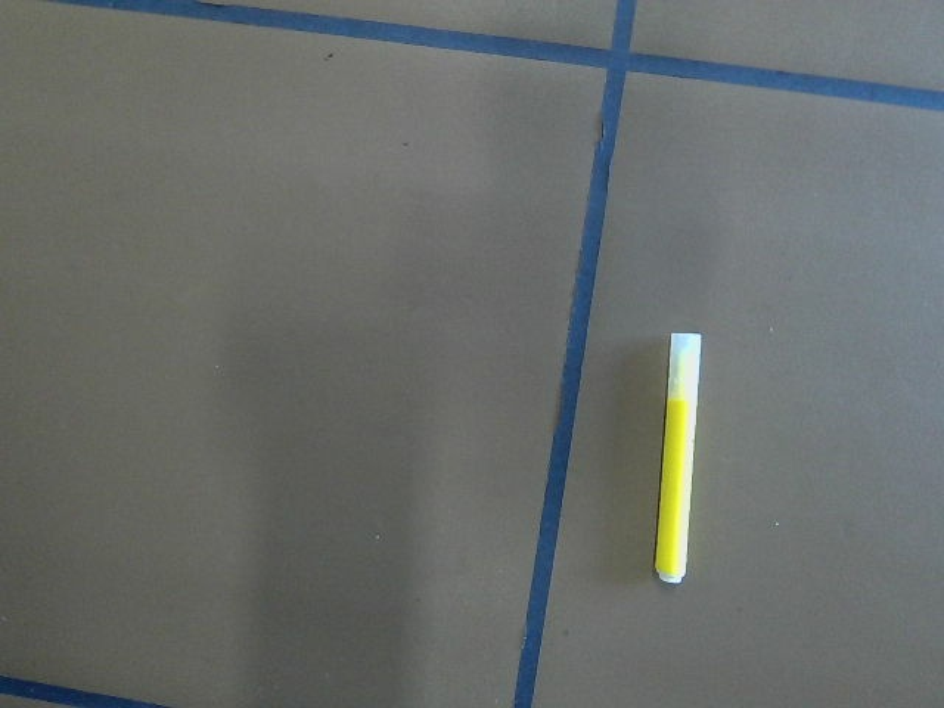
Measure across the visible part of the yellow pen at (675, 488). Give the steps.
True size ≈ 13.2 cm
Endpoints: (669, 581), (686, 334)
Size in pixels = √((686 - 669)² + (581 - 334)²) = 248 px
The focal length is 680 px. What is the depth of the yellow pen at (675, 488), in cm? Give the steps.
Depth = focal length · true size / size in pixels = 680 · 13.2 / 248 = 36.2 cm
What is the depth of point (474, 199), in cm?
37.6
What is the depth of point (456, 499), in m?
0.377
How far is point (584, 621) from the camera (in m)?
0.374
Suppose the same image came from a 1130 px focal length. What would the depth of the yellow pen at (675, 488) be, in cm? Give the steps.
Depth = focal length · true size / size in pixels = 1130 · 13.2 / 248 = 60.1 cm
